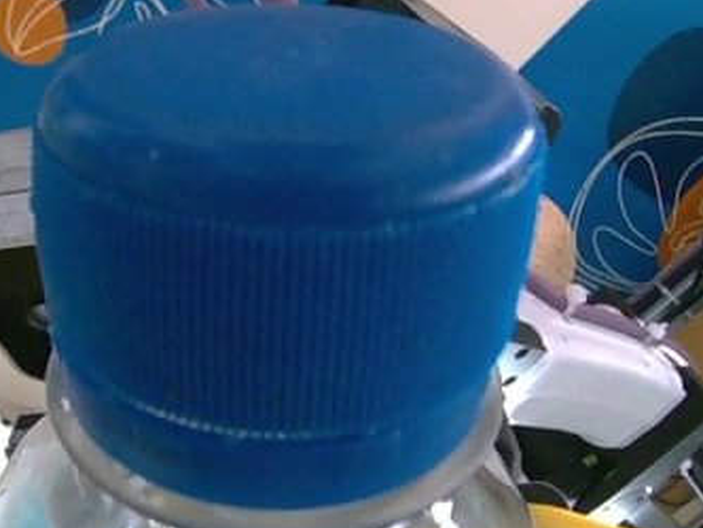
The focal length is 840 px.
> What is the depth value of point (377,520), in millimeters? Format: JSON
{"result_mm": 67}
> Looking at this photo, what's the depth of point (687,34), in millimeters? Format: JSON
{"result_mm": 696}
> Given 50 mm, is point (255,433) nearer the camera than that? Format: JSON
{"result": false}
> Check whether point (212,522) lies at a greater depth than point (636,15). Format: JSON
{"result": false}
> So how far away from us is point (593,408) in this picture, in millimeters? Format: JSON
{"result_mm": 405}
